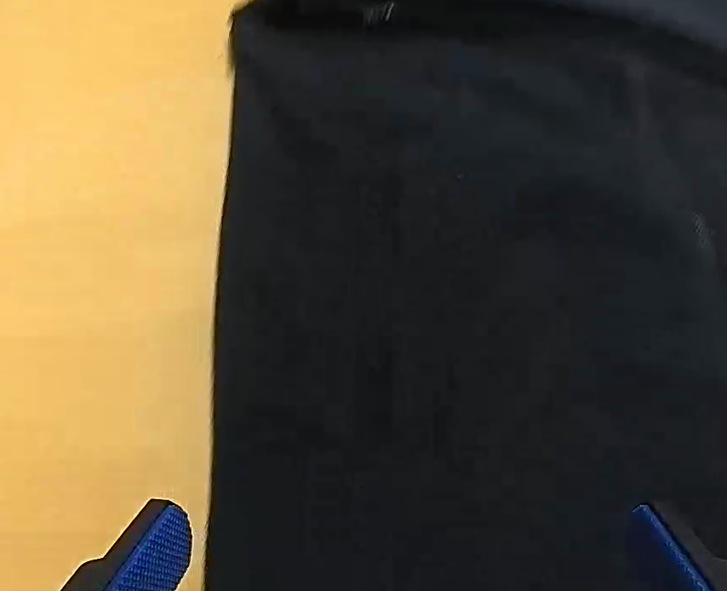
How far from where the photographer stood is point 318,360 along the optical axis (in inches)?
7.31

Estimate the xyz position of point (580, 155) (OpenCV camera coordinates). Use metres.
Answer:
(0.109, -0.075, 0.251)

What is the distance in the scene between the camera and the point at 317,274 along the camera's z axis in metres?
0.204

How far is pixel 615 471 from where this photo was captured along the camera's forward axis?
0.168 meters

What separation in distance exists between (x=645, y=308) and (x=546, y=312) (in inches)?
1.95

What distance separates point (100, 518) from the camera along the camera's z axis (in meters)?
0.164

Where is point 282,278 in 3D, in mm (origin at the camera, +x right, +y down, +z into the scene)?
(-31, -7, 202)

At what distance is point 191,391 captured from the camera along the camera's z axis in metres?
0.189

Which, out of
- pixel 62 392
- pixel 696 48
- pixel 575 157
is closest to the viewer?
pixel 62 392

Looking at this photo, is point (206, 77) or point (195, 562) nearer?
point (195, 562)

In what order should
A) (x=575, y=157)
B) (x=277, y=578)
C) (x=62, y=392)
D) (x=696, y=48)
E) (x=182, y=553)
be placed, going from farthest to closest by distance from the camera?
(x=696, y=48) → (x=575, y=157) → (x=62, y=392) → (x=277, y=578) → (x=182, y=553)

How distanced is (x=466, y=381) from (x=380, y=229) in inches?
2.85

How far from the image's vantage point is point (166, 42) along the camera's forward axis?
300mm

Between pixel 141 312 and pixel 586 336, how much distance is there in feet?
0.590

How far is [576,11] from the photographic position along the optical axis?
0.322 m

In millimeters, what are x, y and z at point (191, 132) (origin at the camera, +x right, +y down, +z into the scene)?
(-91, -87, 259)

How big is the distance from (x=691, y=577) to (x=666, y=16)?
45.2 centimetres

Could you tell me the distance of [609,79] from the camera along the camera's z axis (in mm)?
290

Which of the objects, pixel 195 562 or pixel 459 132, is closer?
pixel 195 562

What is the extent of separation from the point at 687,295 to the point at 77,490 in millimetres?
272

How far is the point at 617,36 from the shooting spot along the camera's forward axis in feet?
1.045

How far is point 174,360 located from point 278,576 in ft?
0.296

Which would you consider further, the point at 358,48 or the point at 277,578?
the point at 358,48
